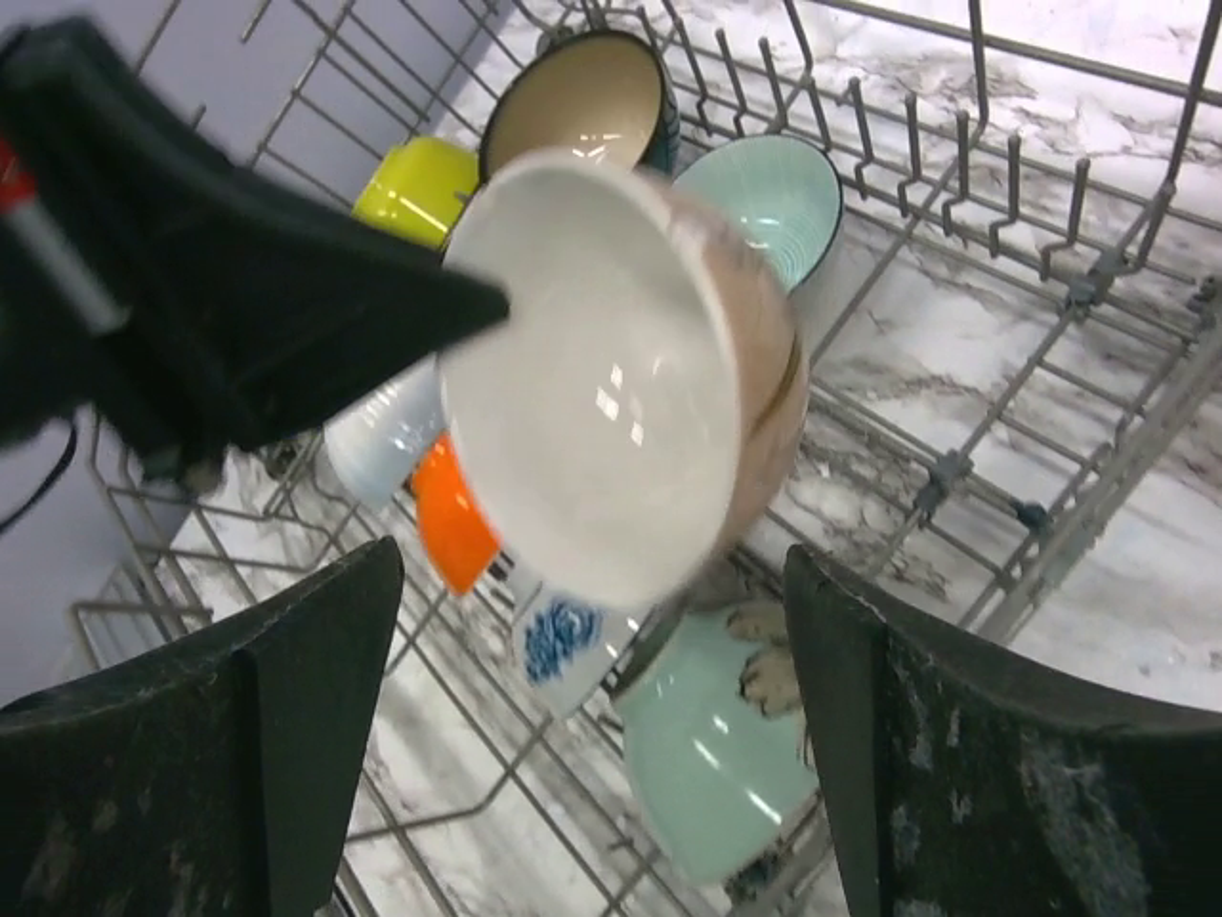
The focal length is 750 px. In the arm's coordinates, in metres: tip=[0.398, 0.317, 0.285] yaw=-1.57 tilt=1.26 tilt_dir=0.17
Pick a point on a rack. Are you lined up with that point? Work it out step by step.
Rack: at (1079, 249)
Spot straight below the gripper: (672, 594)
Gap right in the picture ≈ 0.135 m
Gap up in the picture ≈ 0.196 m
Picture right, in the arm's axes = (cos(yaw), sin(yaw)) = (cos(-1.57), sin(-1.57)) = (0.001, -1.000)
Picture up, in the arm's axes = (-sin(yaw), cos(yaw)) = (1.000, 0.001)
Move = gap right × picture right + gap up × picture up = 0.135 × (0.001, -1.000) + 0.196 × (1.000, 0.001) = (0.196, -0.135) m
New position = tip + move = (0.398, 0.317) + (0.196, -0.135) = (0.594, 0.182) m
Length of the move = √(0.196² + (-0.135)²) = 0.238 m
Lined up (within 0.02 m)? 0.238 ≥ 0.02, so no
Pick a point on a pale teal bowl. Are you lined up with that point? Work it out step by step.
Pale teal bowl: at (718, 774)
Spot straight below the gripper: (672, 594)
Gap right in the picture ≈ -0.028 m, after correcting for the viewing angle (in raw pixels, the point is right of the landing spot)
Gap up in the picture ≈ -0.045 m
Picture right, in the arm's axes = (cos(yaw), sin(yaw)) = (cos(-1.57), sin(-1.57)) = (0.001, -1.000)
Picture up, in the arm's axes = (-sin(yaw), cos(yaw)) = (1.000, 0.001)
Move = gap right × picture right + gap up × picture up = -0.028 × (0.001, -1.000) + (-0.045) × (1.000, 0.001) = (-0.045, 0.028) m
New position = tip + move = (0.398, 0.317) + (-0.045, 0.028) = (0.353, 0.345) m
Length of the move = √((-0.045)² + 0.028²) = 0.053 m
Lined up (within 0.02 m)? 0.053 ≥ 0.02, so no
